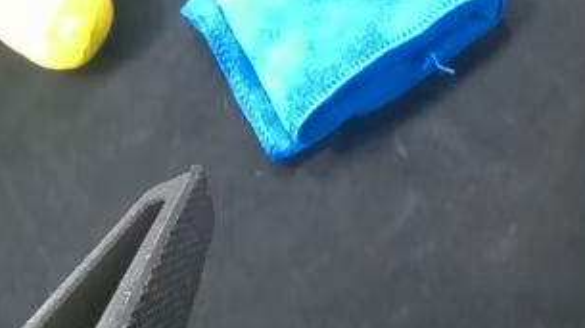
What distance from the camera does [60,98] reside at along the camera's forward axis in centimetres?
40.7

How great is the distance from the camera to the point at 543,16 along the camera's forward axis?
27.2 cm

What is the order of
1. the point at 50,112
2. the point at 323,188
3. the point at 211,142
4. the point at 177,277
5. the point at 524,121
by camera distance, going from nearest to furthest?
the point at 177,277 < the point at 524,121 < the point at 323,188 < the point at 211,142 < the point at 50,112

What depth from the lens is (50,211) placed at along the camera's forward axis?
0.370m

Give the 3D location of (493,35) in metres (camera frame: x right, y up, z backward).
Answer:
(0.092, 0.059, -0.280)

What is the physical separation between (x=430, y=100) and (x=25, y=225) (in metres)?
0.240

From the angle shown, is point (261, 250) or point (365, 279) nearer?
point (365, 279)

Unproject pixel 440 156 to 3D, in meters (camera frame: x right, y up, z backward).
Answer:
(0.065, 0.003, -0.267)

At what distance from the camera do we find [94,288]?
0.329 feet

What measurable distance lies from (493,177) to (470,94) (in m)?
0.042

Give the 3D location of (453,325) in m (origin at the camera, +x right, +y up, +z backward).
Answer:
(0.063, -0.063, -0.233)

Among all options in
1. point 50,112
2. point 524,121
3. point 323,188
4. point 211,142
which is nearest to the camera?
point 524,121

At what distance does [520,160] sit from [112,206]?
0.707 ft

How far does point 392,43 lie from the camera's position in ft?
0.879

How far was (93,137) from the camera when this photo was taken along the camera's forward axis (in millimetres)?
379

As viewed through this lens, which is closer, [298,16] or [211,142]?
[298,16]

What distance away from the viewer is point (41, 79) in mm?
424

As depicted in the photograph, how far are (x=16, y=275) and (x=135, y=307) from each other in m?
0.298

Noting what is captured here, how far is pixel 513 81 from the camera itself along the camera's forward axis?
266 millimetres

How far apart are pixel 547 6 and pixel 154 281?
23.5 centimetres

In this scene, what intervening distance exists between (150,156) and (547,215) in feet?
0.694

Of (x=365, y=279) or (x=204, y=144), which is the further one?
(x=204, y=144)

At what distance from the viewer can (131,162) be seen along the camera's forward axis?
357 millimetres
